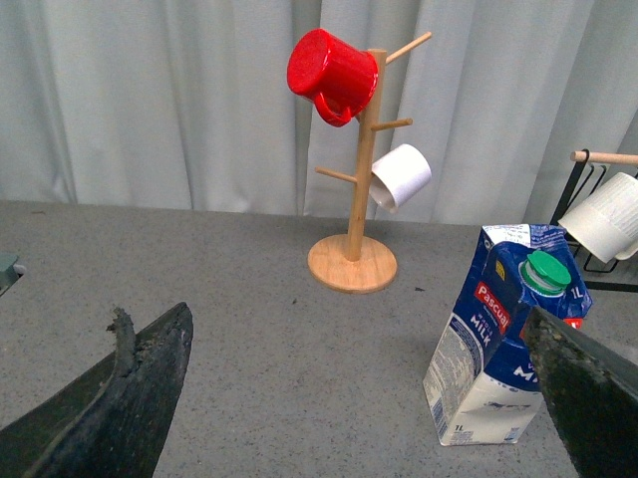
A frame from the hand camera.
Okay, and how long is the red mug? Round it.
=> My estimate is 9 cm.
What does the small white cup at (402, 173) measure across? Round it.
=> Roughly 6 cm.
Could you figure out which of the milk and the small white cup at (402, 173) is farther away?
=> The small white cup is the farther one.
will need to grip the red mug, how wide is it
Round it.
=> Looks like 6 cm.
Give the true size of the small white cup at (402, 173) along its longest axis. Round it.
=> Looks like 9 cm.
